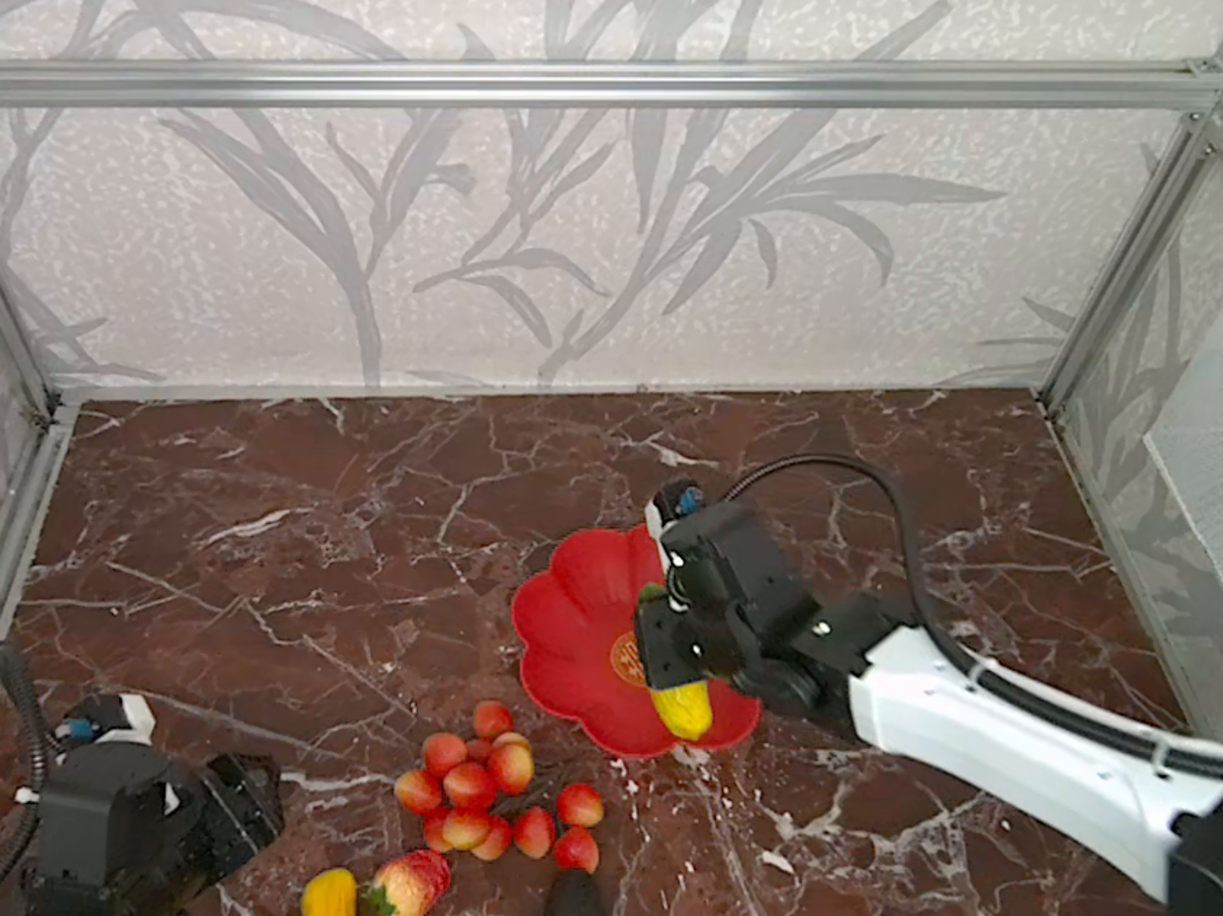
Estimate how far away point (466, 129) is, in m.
1.023
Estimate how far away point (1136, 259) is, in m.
1.104
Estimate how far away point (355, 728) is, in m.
0.975
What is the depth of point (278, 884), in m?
0.879
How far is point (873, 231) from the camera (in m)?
1.125
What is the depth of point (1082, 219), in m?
1.112
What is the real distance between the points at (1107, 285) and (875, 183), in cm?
29.8
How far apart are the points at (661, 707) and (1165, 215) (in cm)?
72.3
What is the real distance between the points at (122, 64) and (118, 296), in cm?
28.1
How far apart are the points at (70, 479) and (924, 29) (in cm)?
96.3
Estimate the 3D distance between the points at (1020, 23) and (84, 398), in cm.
104.7
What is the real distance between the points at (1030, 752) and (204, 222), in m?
0.902
